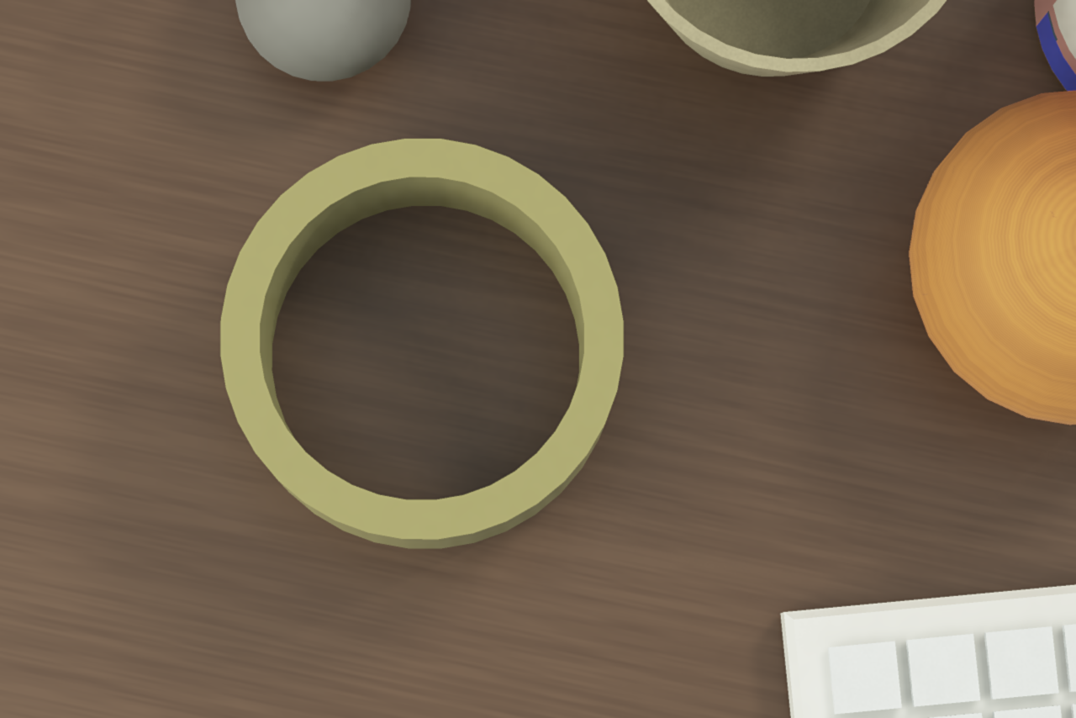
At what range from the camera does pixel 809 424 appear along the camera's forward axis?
2.907 ft

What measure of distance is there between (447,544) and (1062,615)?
15.0cm

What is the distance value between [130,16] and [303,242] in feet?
0.266

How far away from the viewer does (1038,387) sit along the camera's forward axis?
833 mm

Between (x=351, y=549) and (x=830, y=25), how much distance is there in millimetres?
176

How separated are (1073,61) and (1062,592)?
0.128 meters

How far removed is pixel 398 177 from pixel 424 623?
4.48 inches

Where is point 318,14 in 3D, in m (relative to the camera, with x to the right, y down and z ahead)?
(-0.052, -0.082, 0.853)

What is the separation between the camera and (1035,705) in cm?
86.6

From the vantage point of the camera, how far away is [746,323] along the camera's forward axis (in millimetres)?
888

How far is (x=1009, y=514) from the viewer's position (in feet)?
2.903

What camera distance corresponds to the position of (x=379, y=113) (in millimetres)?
892

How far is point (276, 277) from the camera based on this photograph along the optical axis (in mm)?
851

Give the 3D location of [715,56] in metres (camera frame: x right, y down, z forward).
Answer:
(0.041, -0.070, 0.837)

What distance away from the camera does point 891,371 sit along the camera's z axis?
0.888 meters

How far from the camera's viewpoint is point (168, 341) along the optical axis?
2.907 feet

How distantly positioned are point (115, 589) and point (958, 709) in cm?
20.7

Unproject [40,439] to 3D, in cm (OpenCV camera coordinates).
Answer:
(-12.2, 2.0, 88.3)
